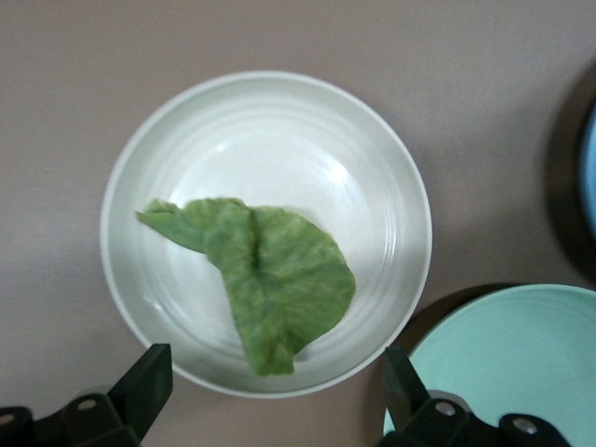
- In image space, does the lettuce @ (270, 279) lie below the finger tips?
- no
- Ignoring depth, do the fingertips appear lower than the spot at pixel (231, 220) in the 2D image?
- yes
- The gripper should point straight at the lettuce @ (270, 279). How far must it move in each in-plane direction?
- 0.009 m left and 0.024 m up
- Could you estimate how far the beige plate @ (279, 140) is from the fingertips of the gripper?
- 0.137 m
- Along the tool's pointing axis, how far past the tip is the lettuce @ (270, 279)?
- 0.066 m
